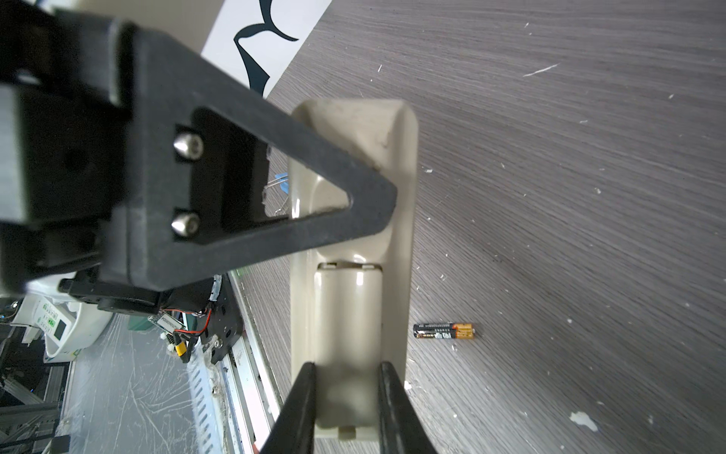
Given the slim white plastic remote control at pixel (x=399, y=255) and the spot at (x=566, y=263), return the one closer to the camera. The slim white plastic remote control at pixel (x=399, y=255)
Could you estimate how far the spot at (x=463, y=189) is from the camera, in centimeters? Roughly 22.2cm
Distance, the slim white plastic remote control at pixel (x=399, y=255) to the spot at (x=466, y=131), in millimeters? Roughly 195mm
